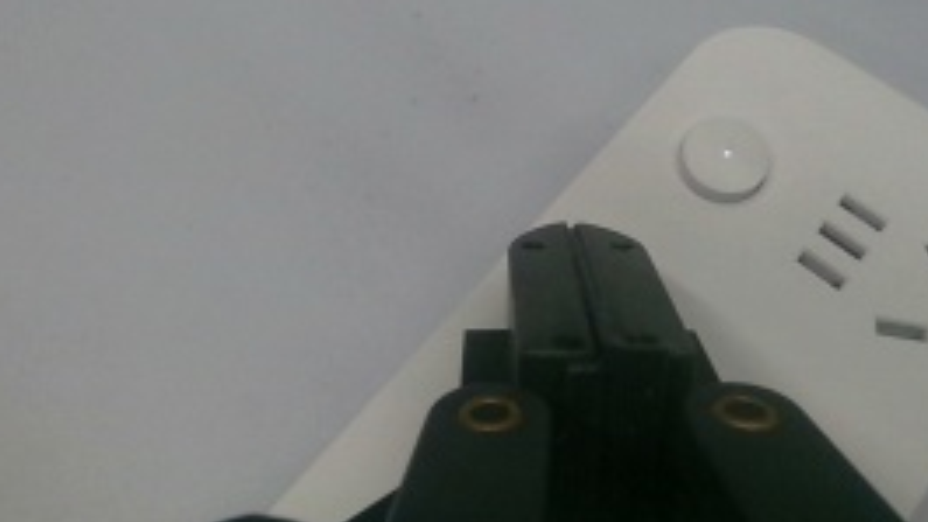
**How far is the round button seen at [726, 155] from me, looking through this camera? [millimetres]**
121 millimetres

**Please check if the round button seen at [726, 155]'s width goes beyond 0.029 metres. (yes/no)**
no

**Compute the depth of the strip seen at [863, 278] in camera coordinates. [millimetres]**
114 millimetres

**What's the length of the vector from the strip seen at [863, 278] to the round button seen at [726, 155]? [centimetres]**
3 centimetres

